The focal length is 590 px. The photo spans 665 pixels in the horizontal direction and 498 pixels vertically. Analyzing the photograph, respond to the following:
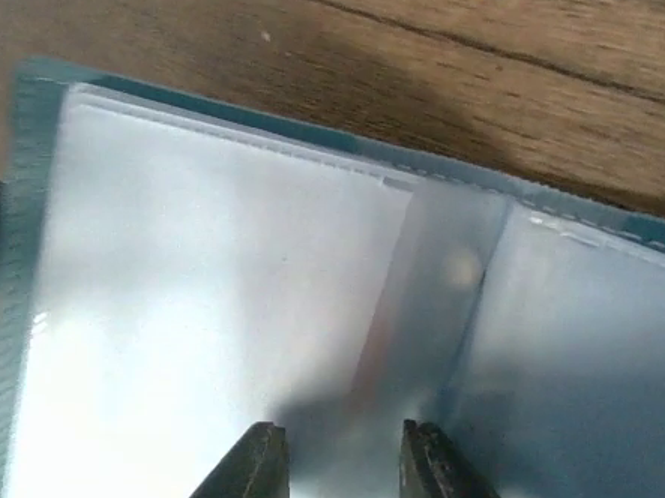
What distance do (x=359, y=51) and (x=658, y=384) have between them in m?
0.071

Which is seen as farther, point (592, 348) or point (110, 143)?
point (110, 143)

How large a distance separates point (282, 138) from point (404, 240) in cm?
2.7

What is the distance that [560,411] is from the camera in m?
0.076

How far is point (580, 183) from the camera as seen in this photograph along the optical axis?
83 mm

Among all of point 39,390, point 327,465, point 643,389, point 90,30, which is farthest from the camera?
point 90,30

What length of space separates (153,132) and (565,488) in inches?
3.25

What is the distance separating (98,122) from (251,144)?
31mm

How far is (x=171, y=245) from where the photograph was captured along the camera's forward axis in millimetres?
100

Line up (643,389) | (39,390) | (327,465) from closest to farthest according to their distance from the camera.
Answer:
(643,389) → (327,465) → (39,390)

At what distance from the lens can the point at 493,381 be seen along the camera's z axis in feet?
0.268

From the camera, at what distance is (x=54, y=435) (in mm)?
113

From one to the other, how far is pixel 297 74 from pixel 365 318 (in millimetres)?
53

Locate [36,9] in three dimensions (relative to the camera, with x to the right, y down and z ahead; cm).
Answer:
(-8.9, -7.2, 17.5)

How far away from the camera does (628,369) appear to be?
0.071 m

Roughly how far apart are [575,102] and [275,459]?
0.065m

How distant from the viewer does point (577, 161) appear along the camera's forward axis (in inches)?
3.26

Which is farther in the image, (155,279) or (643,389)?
(155,279)

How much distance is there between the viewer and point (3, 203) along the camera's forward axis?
0.114 m

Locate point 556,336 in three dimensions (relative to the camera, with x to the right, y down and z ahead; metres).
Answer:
(0.029, 0.011, 0.076)

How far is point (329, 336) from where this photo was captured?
0.090 metres

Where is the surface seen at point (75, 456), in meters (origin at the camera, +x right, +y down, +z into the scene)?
(-0.048, 0.039, 0.110)
